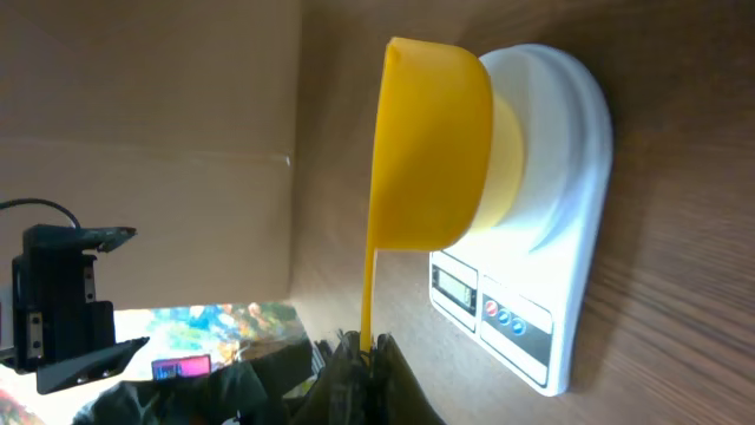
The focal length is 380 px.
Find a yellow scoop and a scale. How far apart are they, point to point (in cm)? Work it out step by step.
Yellow scoop: pixel (433, 167), depth: about 9.3 cm
Scale: pixel (510, 275), depth: about 26.3 cm
Difference in the image plane: about 9.6 cm
Depth difference = 26.3 - 9.3 = 17.0 cm
Distance = sqrt(difference in the image plane^2 + depth difference^2) = sqrt(9.6^2 + 17.0^2) = 19.5 cm
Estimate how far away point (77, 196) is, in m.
0.870
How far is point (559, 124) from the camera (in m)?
0.210
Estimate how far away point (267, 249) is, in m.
1.046
